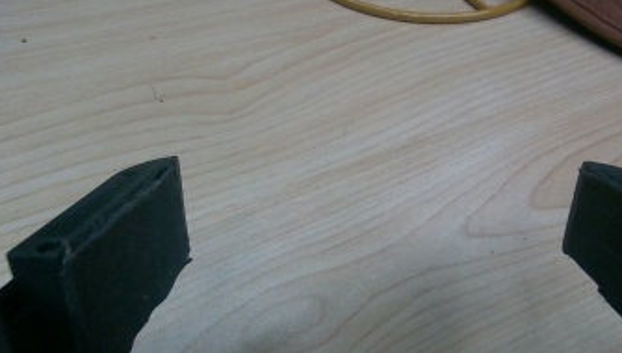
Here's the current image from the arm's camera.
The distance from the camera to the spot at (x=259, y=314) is 0.12 m.
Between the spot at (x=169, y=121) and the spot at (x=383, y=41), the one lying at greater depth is the spot at (x=383, y=41).
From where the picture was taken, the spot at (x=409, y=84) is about 0.18 m away.
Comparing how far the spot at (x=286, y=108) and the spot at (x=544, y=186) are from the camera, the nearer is the spot at (x=544, y=186).
